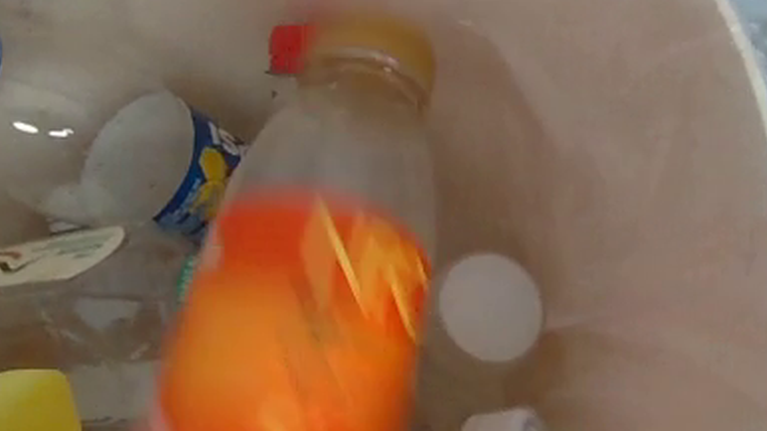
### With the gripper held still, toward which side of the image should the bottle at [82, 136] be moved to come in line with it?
right

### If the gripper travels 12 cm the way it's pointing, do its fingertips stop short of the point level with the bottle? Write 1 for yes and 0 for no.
1

